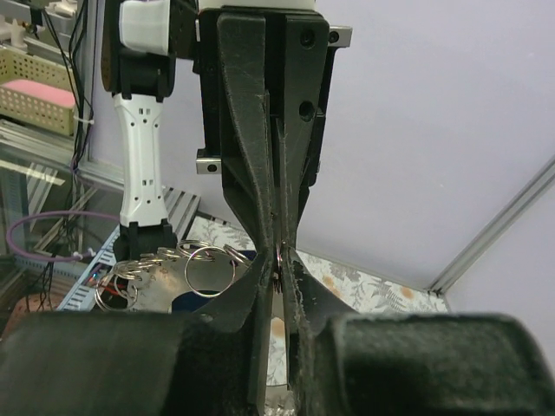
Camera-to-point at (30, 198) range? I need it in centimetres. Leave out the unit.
68

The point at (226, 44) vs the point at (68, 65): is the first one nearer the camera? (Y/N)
Y

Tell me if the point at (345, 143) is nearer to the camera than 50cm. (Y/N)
N

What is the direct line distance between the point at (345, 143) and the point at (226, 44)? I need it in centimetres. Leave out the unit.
65

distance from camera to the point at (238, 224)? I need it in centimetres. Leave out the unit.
89

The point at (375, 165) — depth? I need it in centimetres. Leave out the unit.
79

